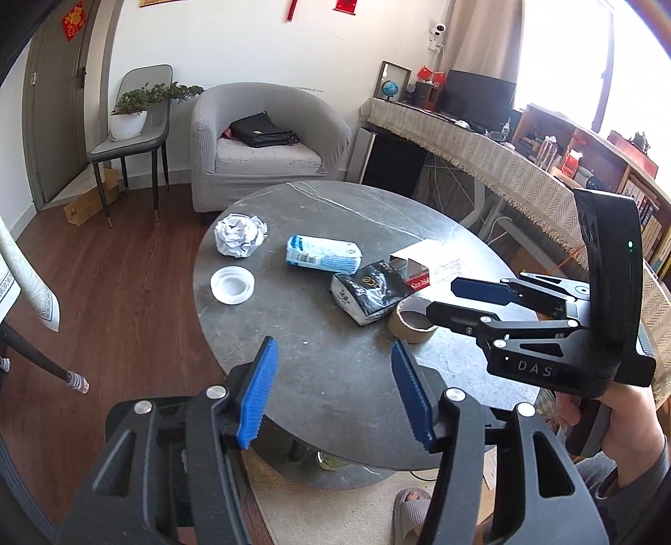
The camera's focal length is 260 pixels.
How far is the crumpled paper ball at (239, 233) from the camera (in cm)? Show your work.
Physical size ≈ 4.5 cm
Edges: (236, 258), (242, 214)
Size in pixels = √((242 − 236)² + (258 − 214)²) = 44 px
Depth = focal length × physical size / size in pixels = 260 × 4.5 / 44 = 26.6 cm
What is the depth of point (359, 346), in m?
0.22
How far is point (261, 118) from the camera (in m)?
1.20
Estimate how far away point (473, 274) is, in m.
0.35
